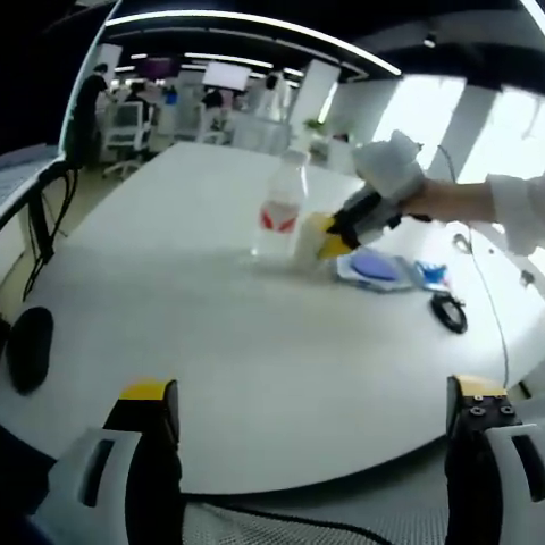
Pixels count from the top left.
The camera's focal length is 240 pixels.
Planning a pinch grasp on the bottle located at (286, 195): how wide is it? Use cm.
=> about 5.0 cm
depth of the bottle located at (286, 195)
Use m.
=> about 0.295 m
